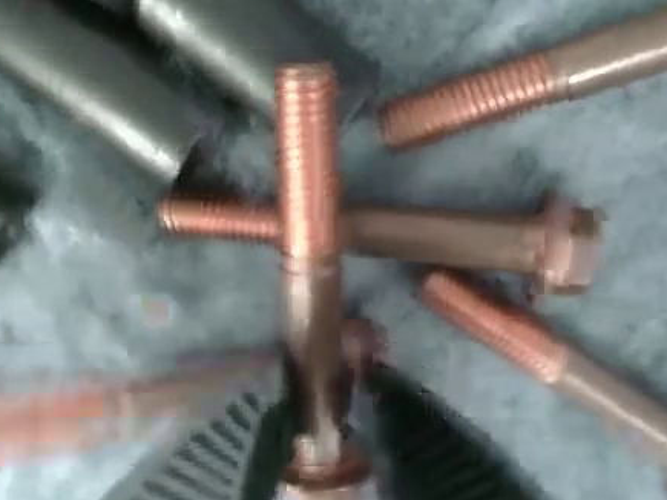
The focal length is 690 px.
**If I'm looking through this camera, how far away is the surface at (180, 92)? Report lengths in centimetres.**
12.3 cm.

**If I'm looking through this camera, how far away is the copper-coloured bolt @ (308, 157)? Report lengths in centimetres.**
11.0 cm.

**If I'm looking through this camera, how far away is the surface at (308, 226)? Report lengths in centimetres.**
11.3 cm.

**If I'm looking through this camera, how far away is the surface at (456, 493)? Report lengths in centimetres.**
9.4 cm.

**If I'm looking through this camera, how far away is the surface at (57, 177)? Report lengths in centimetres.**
14.1 cm.

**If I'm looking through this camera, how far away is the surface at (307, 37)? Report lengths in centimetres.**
11.6 cm.

